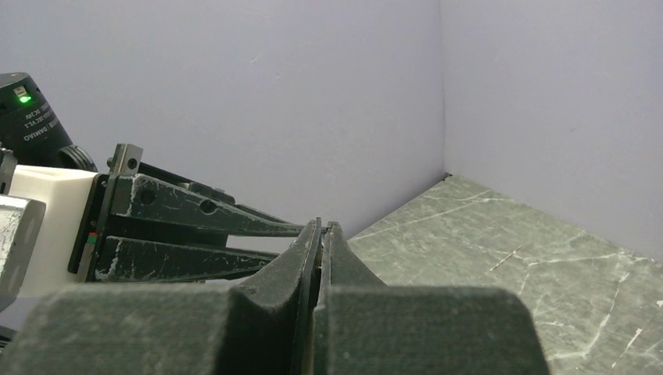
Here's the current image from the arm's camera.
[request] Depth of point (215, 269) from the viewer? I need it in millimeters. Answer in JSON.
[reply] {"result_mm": 190}
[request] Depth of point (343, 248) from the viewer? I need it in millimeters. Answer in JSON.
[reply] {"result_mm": 108}
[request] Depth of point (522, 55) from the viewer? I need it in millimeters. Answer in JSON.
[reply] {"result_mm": 663}
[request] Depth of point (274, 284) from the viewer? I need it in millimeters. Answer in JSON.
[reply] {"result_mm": 78}
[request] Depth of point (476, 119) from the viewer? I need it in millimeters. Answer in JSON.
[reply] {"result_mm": 820}
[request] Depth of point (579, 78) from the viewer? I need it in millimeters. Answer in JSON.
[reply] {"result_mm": 597}
